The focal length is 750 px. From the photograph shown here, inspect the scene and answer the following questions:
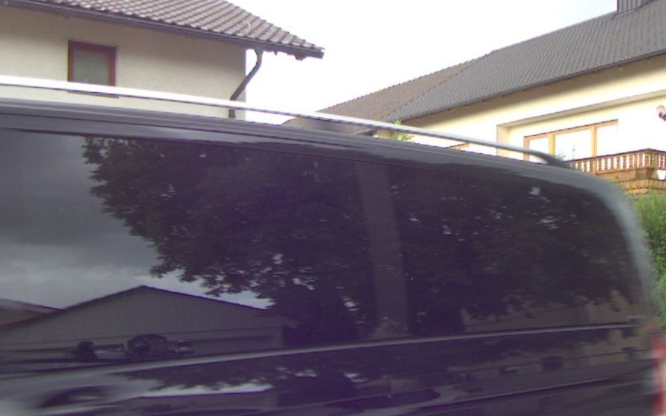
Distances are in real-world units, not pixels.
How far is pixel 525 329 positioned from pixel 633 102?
828 inches

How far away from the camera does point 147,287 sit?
84.6 inches

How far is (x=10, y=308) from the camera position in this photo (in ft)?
5.94

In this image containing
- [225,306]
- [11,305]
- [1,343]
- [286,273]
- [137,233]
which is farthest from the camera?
[1,343]

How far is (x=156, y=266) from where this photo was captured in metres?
2.26

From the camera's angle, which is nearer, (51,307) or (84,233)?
(51,307)

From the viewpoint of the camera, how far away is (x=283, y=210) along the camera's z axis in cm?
207

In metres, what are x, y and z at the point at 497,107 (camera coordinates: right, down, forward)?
(5.31, -3.13, 25.17)

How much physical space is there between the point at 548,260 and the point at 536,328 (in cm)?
26

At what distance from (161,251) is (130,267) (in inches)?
7.5

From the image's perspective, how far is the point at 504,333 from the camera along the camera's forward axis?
2464 millimetres

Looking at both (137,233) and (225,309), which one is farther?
(137,233)

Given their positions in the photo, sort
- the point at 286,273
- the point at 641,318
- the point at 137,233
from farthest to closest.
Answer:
1. the point at 641,318
2. the point at 137,233
3. the point at 286,273

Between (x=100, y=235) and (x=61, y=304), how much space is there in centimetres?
97

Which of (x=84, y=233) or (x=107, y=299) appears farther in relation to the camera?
(x=84, y=233)

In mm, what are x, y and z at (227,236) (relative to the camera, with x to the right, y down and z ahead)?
(-298, 78, 2077)

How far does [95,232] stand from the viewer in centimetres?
296

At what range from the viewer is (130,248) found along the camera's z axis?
2369mm

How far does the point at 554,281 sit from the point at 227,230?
134cm

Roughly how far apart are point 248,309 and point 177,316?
9.8 inches

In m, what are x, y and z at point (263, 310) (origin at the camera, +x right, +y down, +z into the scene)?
(-0.20, 0.28, 2.11)

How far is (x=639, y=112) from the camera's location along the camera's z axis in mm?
21580

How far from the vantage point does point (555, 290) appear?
2.55 m
